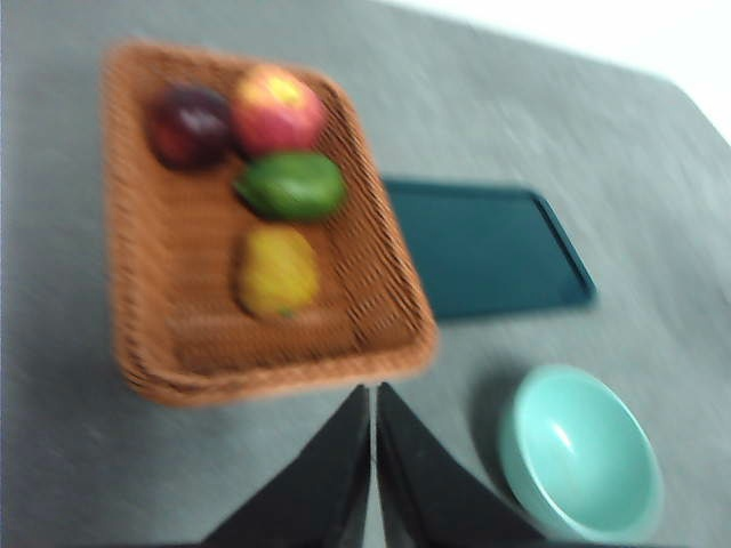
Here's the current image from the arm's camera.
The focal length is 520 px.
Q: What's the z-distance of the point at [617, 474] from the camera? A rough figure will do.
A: 16 inches
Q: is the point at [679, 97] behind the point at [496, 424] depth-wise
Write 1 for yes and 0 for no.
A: 1
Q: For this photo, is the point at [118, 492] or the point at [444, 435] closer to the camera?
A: the point at [118, 492]
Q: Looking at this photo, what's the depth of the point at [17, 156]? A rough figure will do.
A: 15 inches
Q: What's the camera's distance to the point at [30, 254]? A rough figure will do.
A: 13 inches
